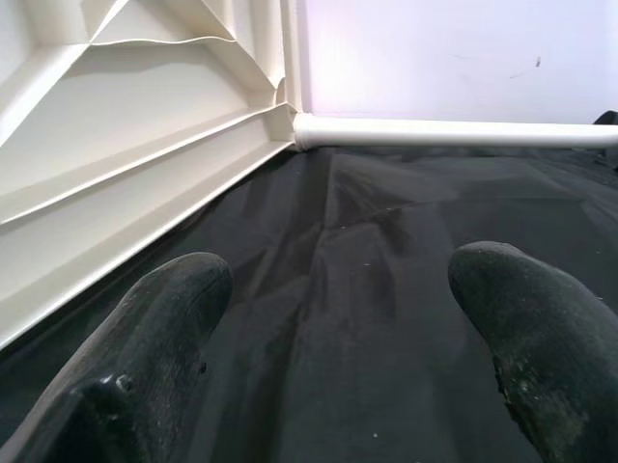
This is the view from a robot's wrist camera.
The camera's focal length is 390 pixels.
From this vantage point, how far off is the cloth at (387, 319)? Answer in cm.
18.9
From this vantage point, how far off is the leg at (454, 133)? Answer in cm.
52.3
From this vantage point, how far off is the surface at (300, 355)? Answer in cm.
16.9
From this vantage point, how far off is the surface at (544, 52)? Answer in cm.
49.1
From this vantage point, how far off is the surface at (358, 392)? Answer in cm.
15.2
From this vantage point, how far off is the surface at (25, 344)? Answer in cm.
17.6
